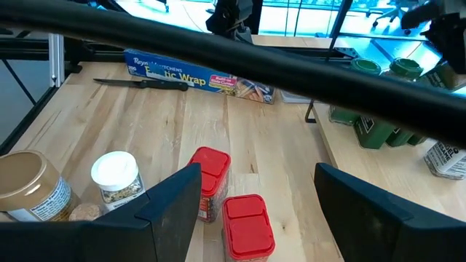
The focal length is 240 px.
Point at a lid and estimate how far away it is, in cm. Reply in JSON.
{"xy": [250, 243], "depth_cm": 23.0}
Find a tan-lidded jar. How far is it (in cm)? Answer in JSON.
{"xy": [39, 199], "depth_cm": 23.7}
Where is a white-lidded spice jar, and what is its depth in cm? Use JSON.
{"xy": [115, 175], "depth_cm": 24.5}
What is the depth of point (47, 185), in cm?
24.1
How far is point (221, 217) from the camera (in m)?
0.330
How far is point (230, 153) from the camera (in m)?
0.413
